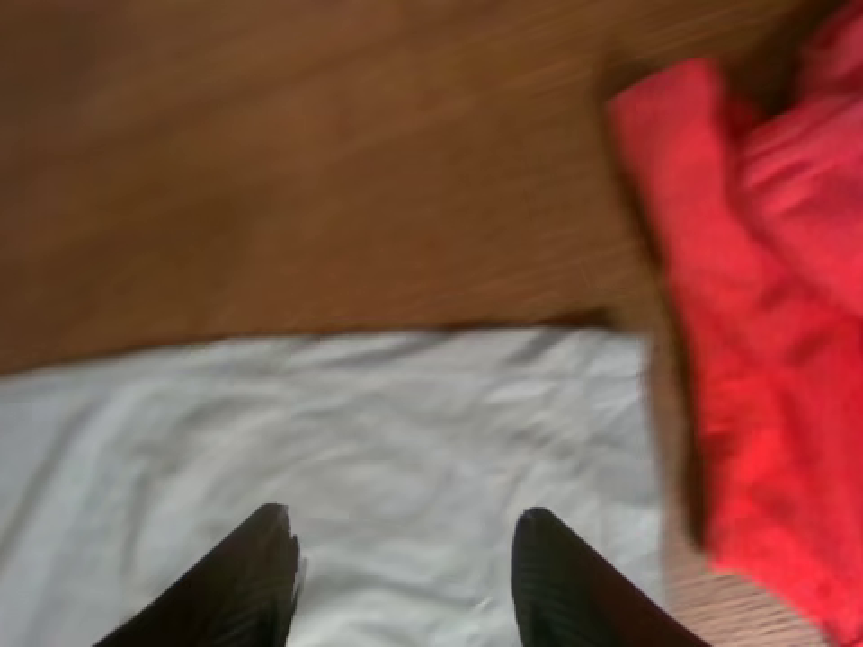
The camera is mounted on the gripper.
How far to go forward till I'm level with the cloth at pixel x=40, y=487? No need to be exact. 126 mm
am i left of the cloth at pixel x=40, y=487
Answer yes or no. No
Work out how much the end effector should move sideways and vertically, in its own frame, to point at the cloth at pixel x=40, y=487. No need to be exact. Left 158 mm; down 99 mm
